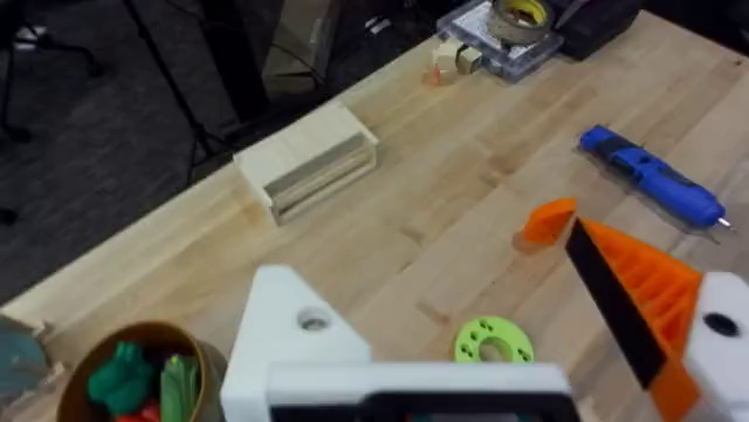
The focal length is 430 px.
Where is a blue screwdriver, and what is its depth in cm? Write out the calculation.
Location: (682, 197)
Opposite edges: (647, 194), (667, 164)
Span in the image = √((667 − 647)² + (194 − 164)²) = 36 px
Actual span ≈ 4.8 cm
Distance = focal length × actual span ÷ span in the image = 430 × 4.8 ÷ 36 = 57.3 cm
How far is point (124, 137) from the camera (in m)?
1.934
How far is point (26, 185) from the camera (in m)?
1.802
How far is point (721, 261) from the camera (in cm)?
55.1
